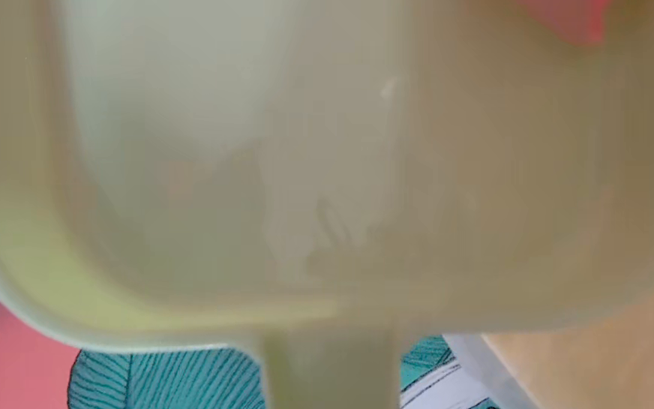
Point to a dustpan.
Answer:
(265, 121)

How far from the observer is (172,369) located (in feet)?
1.484

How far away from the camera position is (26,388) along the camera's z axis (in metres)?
0.458

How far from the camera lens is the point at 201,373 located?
0.448m

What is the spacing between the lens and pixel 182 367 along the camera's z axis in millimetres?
452
